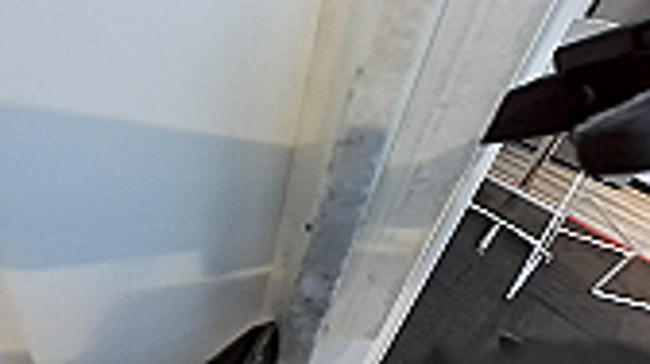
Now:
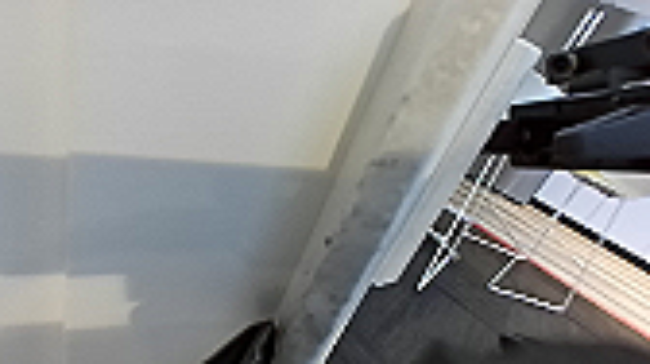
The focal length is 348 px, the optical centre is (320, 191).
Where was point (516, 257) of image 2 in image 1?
[626, 255]
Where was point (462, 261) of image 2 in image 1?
[555, 261]
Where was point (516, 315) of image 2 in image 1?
[630, 325]
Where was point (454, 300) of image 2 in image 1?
[552, 309]
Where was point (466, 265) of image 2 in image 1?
[561, 266]
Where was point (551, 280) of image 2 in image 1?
out of view
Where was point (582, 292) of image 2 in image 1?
out of view
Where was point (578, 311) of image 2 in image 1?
out of view
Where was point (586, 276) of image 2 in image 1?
out of view
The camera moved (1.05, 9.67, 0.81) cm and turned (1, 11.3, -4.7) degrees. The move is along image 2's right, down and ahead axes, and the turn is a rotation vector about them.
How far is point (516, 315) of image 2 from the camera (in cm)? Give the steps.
In image 1: (630, 325)
Lens distortion: small
Corrected for the turn = (630, 325) rotated by (-1, -11.3, 4.7) degrees = (516, 333)
Parallax in y = 333 - 315 = 18 px
Pixels from centre = 333 - 191 = 142 px
Depth = (focal length * move down - pixels from centre * move ahead) / parallax = (348 * 9.67 - 142 * 0.81) / 18 = (3365.16 - 115.02) / 18 = 3250.14 / 18 = 180.6 cm
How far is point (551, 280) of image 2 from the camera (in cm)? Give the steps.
In image 1: out of view, so can't triangulate
Estimated depth ~ 228.5 cm
